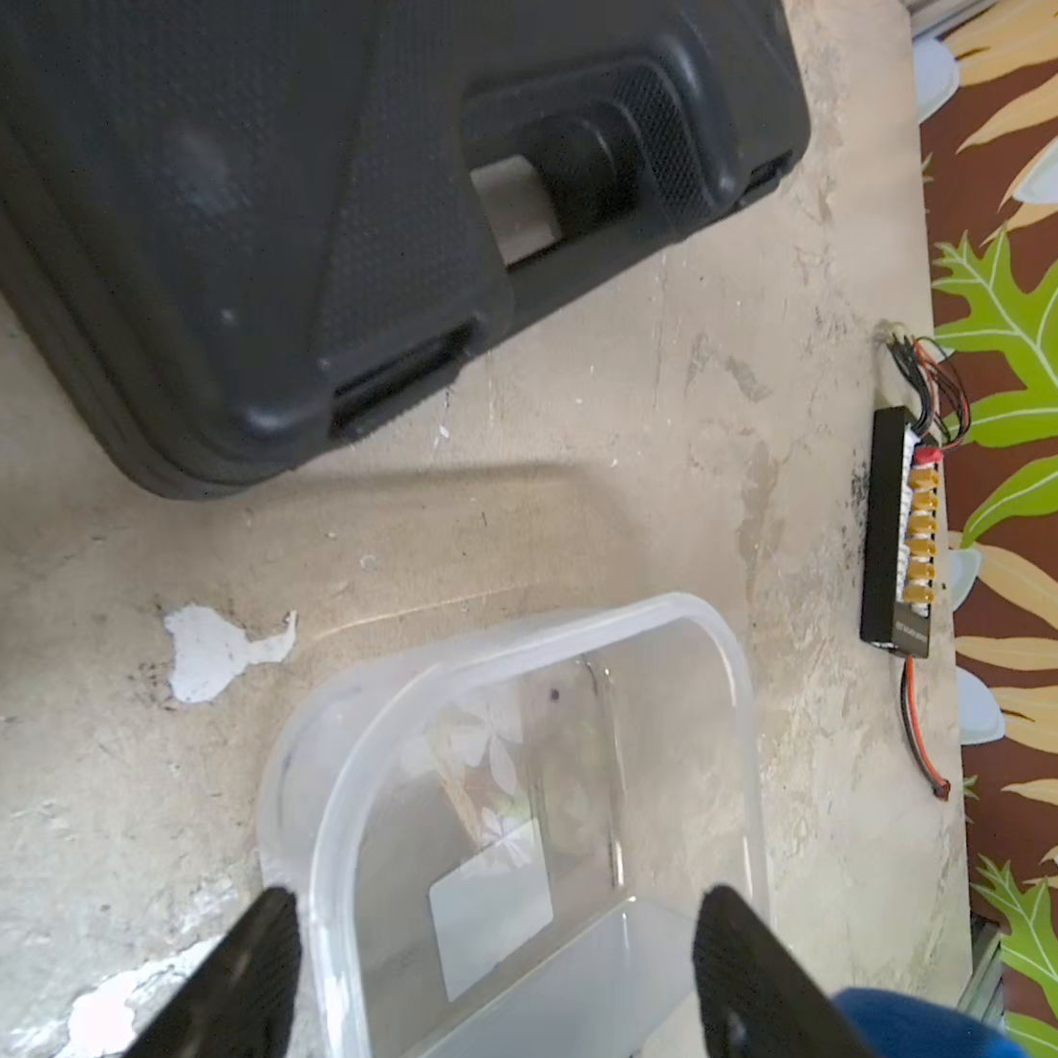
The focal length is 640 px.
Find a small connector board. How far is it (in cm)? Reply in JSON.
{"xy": [906, 484], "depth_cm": 40.4}
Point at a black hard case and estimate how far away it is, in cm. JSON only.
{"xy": [199, 169], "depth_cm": 8.9}
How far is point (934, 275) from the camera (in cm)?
56.2
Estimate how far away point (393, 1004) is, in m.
0.179
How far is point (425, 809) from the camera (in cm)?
18.7
